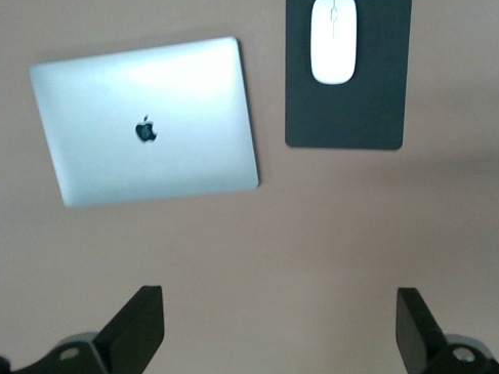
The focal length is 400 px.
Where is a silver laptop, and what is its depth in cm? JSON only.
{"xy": [144, 123], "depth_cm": 56.9}
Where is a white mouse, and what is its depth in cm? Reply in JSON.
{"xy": [334, 9], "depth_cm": 50.4}
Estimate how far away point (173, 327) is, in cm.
64.8
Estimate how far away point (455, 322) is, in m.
0.61
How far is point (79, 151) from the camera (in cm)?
58.7
